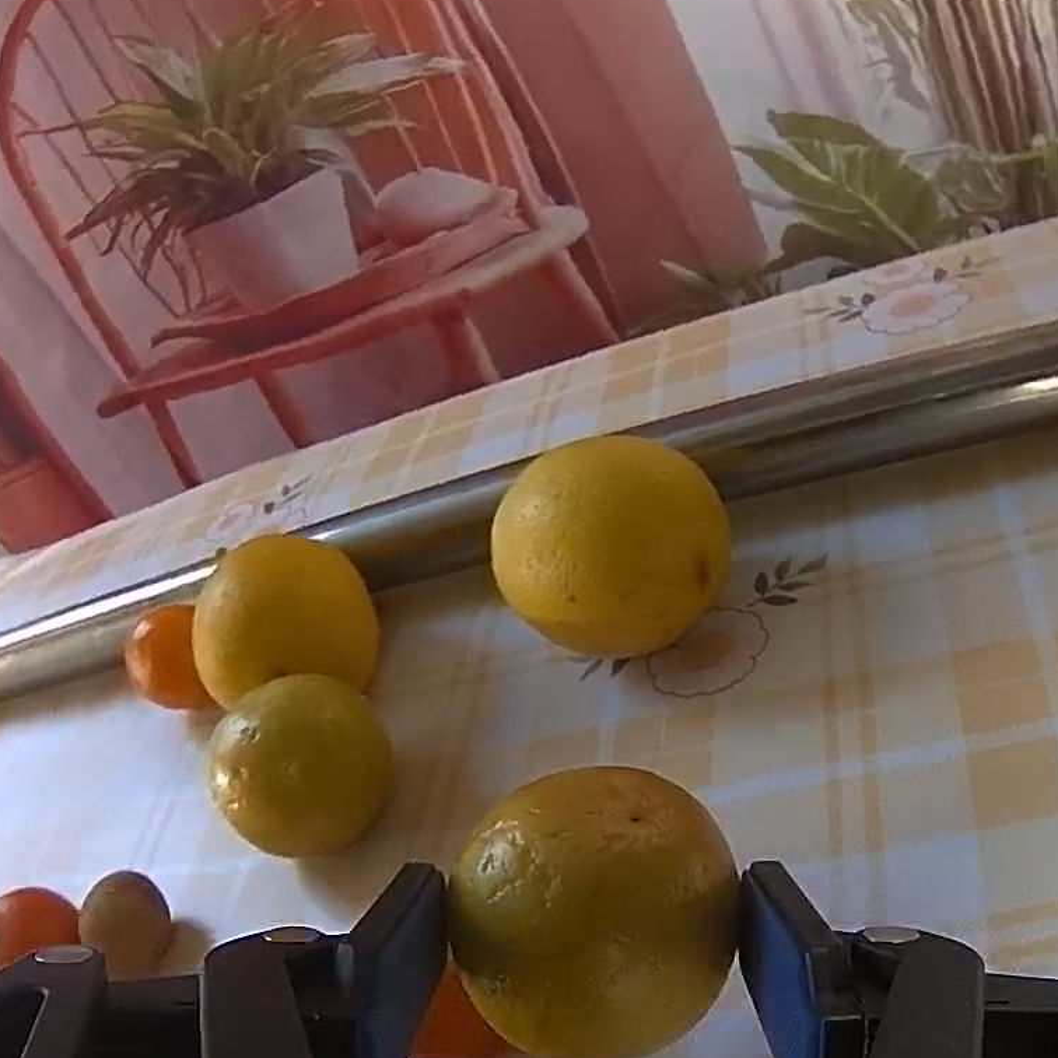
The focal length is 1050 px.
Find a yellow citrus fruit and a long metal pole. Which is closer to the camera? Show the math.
Yellow citrus fruit: at (613, 540), depth ≈ 23.5 cm
Long metal pole: at (886, 413), depth ≈ 26.3 cm
Comparison: 23.5 < 26.3
Closer: yellow citrus fruit
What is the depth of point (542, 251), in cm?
68.7
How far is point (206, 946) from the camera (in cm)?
25.6
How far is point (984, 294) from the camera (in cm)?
32.7
